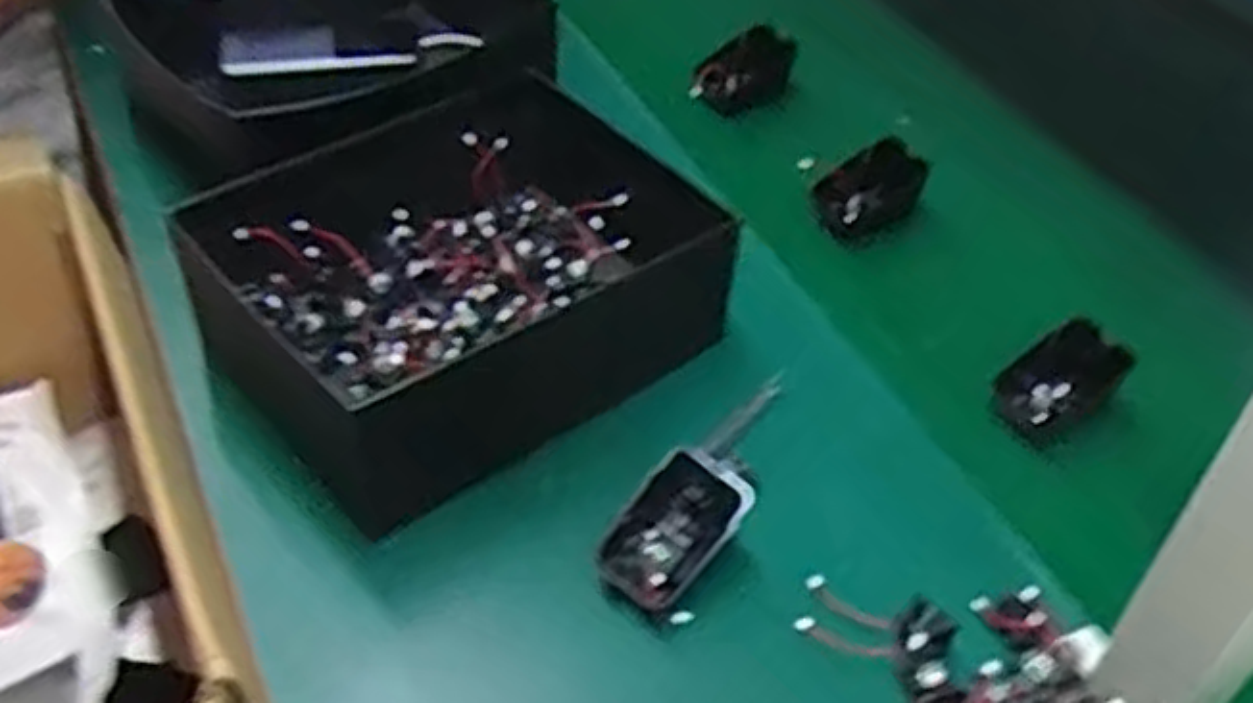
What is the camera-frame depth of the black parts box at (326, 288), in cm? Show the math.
Edge pixels: (250, 399), (664, 163)
Real size parallel to the image plane ≈ 25.9 cm
Size in the image = √((664 − 250)² + (399 − 163)²) = 477 px
Focal length ≈ 1210 px
Distance = focal length × real size ÷ size in the image = 1210 × 25.9 ÷ 477 = 65.7 cm
